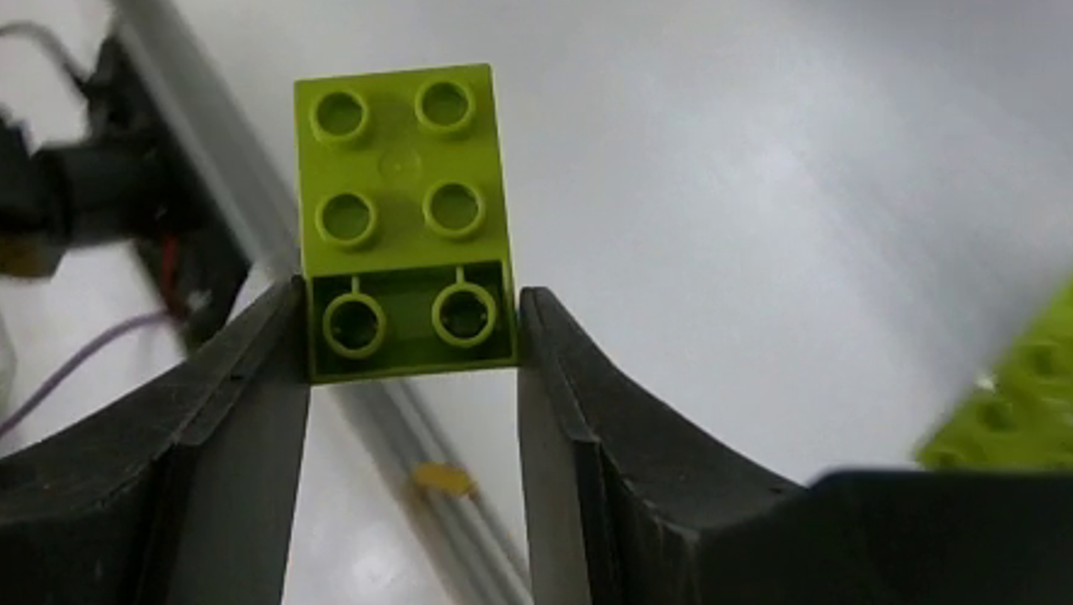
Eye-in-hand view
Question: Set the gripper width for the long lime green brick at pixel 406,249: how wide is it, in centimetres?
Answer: 3.1

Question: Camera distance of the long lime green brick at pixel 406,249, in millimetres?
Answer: 141

